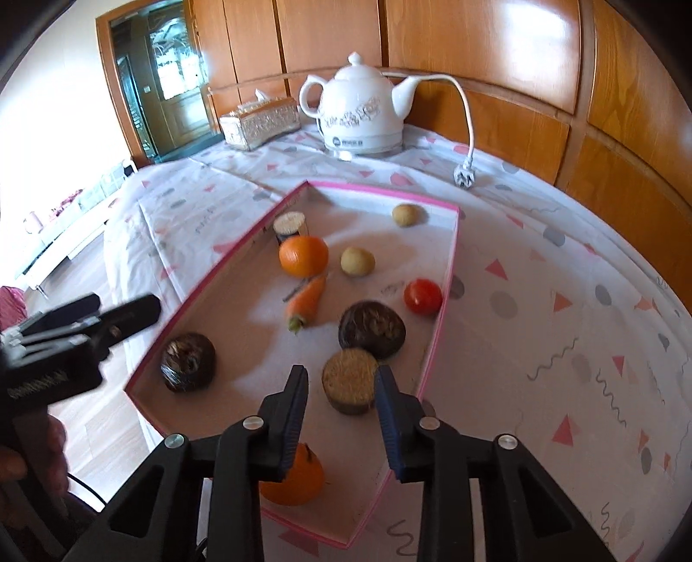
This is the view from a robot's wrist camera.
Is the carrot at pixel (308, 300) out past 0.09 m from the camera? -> Yes
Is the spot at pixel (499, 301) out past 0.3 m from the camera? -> No
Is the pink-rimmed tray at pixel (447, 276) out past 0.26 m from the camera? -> No
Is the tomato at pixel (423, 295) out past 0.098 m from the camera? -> Yes
